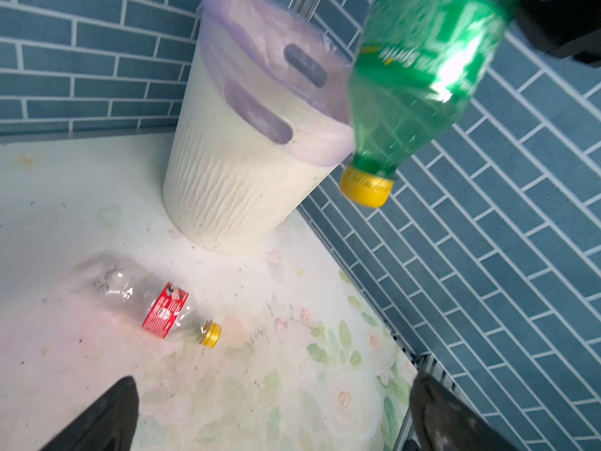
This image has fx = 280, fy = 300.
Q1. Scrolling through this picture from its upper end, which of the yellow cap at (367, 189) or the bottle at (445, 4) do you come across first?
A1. the bottle

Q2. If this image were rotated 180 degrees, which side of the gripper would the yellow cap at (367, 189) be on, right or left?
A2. left

